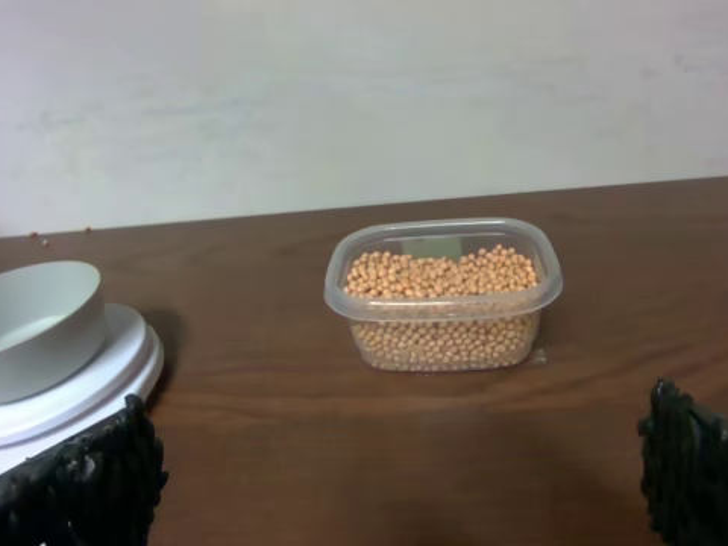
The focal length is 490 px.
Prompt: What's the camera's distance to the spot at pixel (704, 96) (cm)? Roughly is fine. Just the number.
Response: 53

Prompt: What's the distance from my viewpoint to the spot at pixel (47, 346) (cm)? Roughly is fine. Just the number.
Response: 31

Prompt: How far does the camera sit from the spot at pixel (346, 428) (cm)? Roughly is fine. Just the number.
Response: 32

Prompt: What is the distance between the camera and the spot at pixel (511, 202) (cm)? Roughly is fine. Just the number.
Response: 58

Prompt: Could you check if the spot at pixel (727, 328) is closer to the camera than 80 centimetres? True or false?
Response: True

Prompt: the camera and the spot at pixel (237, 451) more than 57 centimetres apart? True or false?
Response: False

